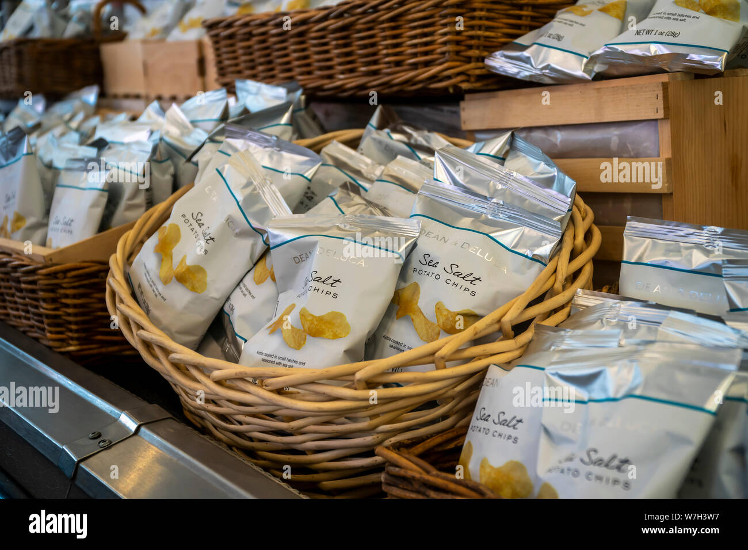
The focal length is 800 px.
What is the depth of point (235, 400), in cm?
65.1
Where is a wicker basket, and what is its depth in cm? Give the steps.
Pixel: (331, 411)
Edges: (181, 400), (588, 283)
Apparent span = √((588 − 181)² + (400 − 283)²) = 423 px
Actual span ≈ 35.3 cm
Distance from the camera = focal length × actual span / apparent span = 800 × 35.3 / 423 = 66.8 cm
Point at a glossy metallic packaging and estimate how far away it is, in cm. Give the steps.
Pixel: (329, 286)
Edges: (272, 365), (380, 216)
Apparent span = √((380 − 272)² + (365 − 216)²) = 184 px
Actual span ≈ 16.4 cm
Distance from the camera = focal length × actual span / apparent span = 800 × 16.4 / 184 = 71.3 cm
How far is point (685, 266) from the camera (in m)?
0.701
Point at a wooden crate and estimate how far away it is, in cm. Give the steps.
Pixel: (157, 68)
Edges: (104, 69), (214, 68)
Apparent span = √((214 − 104)² + (69 − 68)²) = 110 px
Actual span ≈ 22.5 cm
Distance from the camera = focal length × actual span / apparent span = 800 × 22.5 / 110 = 163.6 cm
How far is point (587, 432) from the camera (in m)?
0.561
